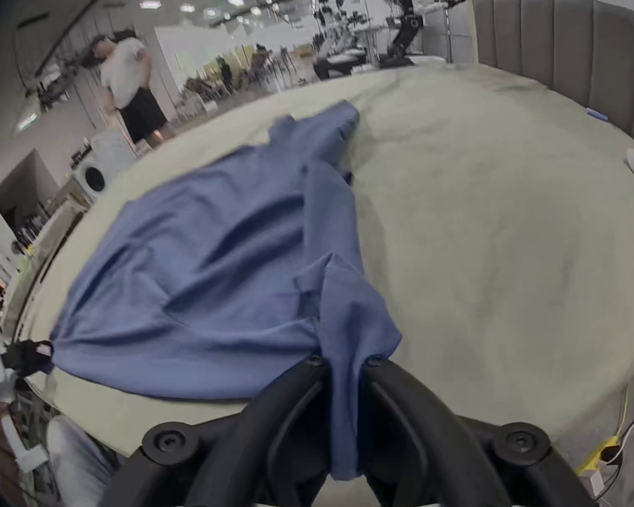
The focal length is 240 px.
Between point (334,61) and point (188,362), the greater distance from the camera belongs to point (334,61).
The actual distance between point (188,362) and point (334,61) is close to 4182 mm.
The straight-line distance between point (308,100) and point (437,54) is 3577 mm.
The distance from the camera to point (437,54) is 2428 mm.
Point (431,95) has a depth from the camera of 421 mm.
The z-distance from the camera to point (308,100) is 613 mm.
